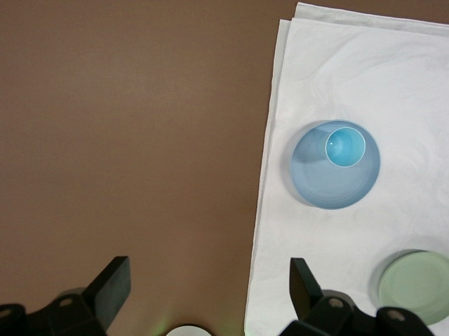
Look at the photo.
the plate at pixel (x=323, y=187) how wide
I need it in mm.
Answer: ~199 mm.
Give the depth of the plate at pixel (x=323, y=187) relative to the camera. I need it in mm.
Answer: ~613 mm.
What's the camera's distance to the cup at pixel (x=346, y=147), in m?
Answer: ~0.57 m.
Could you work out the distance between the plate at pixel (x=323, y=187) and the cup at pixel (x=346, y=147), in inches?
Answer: ~4 in.
